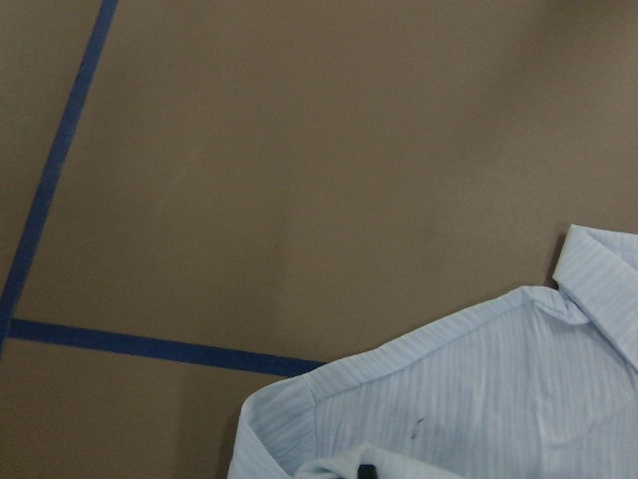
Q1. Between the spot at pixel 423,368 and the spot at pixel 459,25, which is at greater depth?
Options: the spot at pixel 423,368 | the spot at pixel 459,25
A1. the spot at pixel 459,25

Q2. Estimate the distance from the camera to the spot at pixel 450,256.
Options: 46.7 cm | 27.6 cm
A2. 27.6 cm

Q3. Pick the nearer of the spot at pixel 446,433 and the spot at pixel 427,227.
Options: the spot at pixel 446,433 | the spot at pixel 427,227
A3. the spot at pixel 446,433

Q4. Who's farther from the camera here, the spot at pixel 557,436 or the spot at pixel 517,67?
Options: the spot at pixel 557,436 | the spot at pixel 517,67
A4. the spot at pixel 517,67

